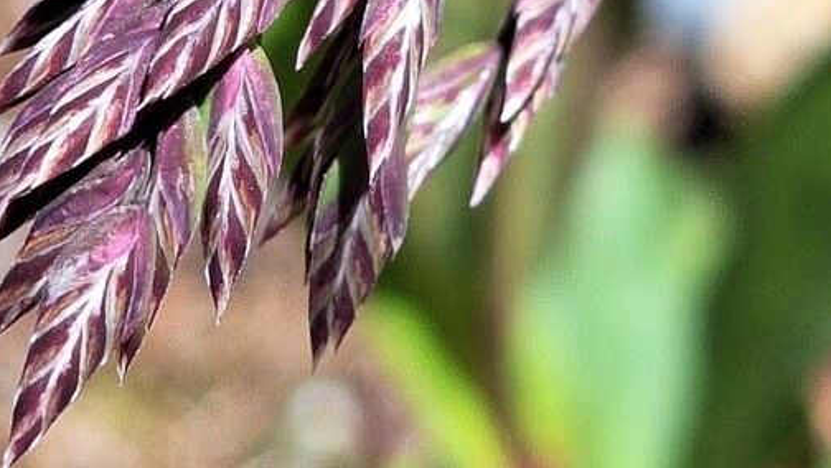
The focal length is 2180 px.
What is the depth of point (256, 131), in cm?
9.8
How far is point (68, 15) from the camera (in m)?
0.10
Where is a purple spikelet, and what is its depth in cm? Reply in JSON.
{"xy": [239, 167], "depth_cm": 9.7}
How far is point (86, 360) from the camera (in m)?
0.09
